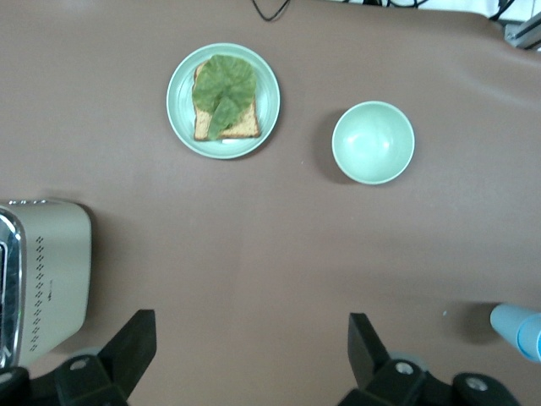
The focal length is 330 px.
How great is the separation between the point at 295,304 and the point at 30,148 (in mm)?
572

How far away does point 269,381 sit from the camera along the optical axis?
0.61 m

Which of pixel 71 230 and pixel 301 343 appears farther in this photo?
pixel 301 343

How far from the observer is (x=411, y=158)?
1.937 feet

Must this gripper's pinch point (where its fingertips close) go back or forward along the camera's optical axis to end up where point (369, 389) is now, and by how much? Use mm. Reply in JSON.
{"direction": "back", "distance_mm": 73}

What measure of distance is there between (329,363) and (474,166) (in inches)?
17.69

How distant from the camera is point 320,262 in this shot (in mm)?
603

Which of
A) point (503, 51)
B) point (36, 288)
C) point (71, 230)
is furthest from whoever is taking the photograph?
point (503, 51)

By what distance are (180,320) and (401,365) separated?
576mm

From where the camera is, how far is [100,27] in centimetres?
59.3

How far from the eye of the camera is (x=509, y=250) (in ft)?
1.95

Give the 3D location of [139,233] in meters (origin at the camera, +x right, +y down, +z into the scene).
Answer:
(-0.249, 0.051, 0.609)

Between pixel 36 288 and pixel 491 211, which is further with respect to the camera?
pixel 491 211

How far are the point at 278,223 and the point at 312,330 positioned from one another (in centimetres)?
20.9

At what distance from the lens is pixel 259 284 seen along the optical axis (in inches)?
23.91

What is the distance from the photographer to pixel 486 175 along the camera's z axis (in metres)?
0.59

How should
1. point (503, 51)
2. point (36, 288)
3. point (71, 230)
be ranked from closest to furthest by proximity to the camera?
1. point (36, 288)
2. point (71, 230)
3. point (503, 51)

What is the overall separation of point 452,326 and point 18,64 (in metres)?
0.94

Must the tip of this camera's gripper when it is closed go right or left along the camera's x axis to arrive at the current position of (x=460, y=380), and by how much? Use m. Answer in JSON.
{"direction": "right", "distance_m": 0.067}

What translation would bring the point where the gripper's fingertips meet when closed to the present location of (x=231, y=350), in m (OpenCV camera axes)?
(-0.069, 0.208, 0.450)

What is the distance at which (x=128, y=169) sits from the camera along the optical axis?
0.60 m

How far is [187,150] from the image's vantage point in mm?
600

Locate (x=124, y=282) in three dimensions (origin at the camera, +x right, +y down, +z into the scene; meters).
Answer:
(-0.280, 0.144, 0.614)

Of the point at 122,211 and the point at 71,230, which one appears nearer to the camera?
the point at 71,230

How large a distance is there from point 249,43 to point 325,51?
0.446 ft

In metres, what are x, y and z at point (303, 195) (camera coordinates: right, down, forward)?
(0.056, -0.020, 0.599)

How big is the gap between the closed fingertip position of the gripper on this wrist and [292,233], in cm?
44.0
